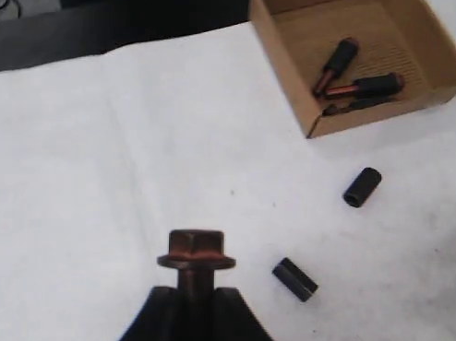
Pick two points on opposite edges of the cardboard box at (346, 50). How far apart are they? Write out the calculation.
Actual size ≈ 15.9 cm
Endpoints: (274, 70), (443, 25)
Size in the image = sqrt((443 - 274)^2 + (70 - 25)^2) = 175 px
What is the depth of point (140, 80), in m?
0.439
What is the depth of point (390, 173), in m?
0.410
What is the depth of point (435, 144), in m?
0.424
